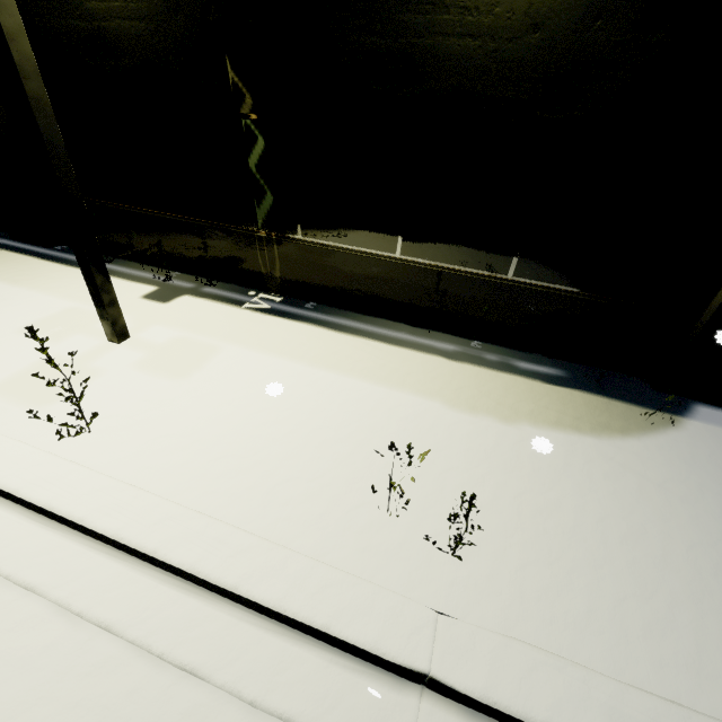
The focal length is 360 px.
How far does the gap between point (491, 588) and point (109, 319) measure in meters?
4.68

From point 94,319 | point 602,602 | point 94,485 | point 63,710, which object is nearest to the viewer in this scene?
point 63,710

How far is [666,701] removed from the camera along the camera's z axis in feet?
6.68

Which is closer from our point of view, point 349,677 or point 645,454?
point 349,677

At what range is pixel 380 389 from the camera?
4109 millimetres

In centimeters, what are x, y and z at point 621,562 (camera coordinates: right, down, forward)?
(194, 150, 269)

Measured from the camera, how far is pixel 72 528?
9.10 feet

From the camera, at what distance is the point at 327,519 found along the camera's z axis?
2791 millimetres

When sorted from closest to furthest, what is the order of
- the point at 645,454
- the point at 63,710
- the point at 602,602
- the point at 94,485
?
the point at 63,710 < the point at 602,602 < the point at 94,485 < the point at 645,454

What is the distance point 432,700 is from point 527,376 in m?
3.44

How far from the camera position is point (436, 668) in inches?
82.0

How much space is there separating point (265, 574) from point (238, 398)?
1860 mm

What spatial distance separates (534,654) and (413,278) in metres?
4.06

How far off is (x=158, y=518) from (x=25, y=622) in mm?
921

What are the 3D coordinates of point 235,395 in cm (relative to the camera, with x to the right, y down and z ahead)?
(-134, 37, 385)

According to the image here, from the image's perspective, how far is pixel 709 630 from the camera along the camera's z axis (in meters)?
2.37

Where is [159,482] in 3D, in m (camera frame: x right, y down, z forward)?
(-1.64, 0.99, 2.93)

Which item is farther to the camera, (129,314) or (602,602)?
(129,314)

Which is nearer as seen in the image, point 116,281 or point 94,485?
point 94,485

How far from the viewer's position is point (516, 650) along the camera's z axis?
2.18 meters

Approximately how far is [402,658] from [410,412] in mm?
2123

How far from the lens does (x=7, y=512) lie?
2824 millimetres

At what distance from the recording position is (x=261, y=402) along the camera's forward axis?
12.4ft
